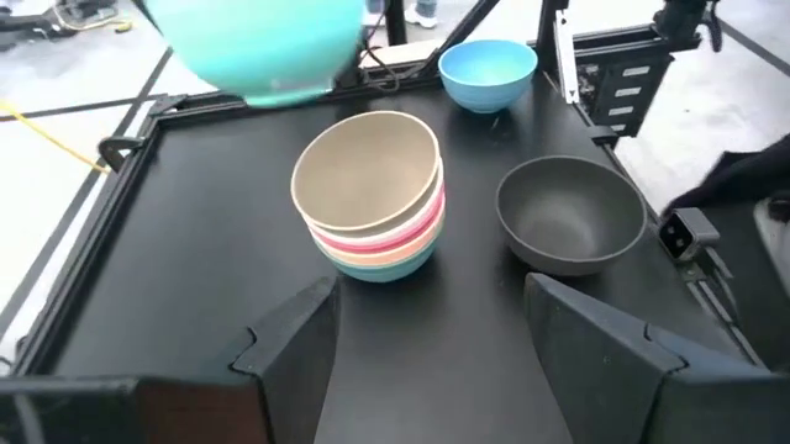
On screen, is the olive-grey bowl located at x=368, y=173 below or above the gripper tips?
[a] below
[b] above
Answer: b
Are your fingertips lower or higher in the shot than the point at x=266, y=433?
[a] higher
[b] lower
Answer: a
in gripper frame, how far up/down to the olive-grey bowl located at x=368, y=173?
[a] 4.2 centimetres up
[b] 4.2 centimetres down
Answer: b
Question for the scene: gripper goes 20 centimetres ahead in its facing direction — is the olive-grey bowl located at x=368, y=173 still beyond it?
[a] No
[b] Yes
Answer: b
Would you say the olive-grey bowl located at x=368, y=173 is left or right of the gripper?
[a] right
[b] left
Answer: b
